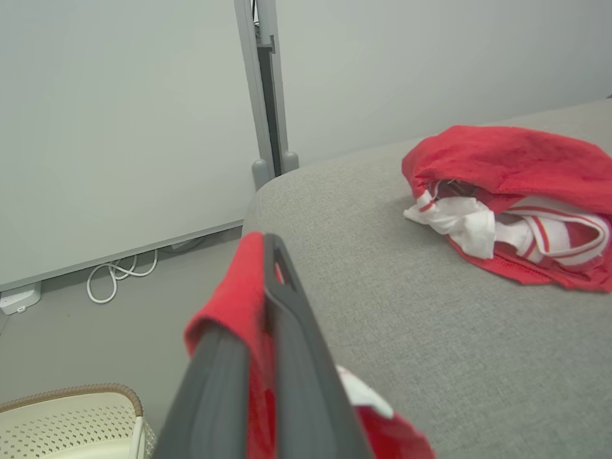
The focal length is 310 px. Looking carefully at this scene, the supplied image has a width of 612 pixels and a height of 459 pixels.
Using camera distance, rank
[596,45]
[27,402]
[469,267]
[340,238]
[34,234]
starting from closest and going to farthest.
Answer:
[469,267] < [340,238] < [27,402] < [34,234] < [596,45]

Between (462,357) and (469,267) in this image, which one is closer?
(462,357)

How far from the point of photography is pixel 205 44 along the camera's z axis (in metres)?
0.576

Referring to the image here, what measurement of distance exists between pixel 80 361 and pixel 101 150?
0.462 metres

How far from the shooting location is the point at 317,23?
623mm

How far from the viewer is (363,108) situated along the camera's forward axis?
772mm

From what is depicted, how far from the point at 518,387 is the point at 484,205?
5.42 inches

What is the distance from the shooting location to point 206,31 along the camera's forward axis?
56.5 cm

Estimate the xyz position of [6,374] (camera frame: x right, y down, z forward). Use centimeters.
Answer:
(-65.9, 32.3, 58.8)

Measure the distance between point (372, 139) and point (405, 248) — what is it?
0.589 meters

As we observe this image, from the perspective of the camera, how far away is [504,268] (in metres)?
0.273

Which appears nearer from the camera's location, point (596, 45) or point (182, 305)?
point (182, 305)

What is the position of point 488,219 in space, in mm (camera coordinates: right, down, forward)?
(142, -8, 263)

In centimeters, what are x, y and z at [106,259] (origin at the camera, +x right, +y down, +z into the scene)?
(-52.7, 7.9, 76.4)

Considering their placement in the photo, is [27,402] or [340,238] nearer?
[340,238]

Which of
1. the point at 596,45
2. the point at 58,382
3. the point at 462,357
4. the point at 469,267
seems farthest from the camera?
the point at 596,45

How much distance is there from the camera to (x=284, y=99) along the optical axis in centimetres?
69.7

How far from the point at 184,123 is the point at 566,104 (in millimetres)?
1073

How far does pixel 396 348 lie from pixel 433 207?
4.62 inches

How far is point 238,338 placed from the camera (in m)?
0.060

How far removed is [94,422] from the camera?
1.475 ft

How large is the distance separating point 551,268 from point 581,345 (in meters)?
0.062

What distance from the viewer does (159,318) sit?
0.697m
